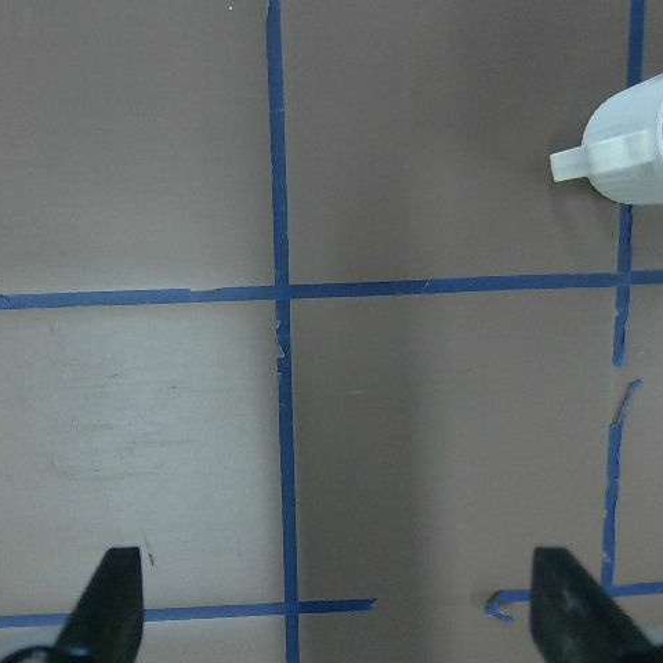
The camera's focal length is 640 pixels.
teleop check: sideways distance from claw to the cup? Right: 7.4 inches.
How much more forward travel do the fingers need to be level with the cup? 7.9 inches.
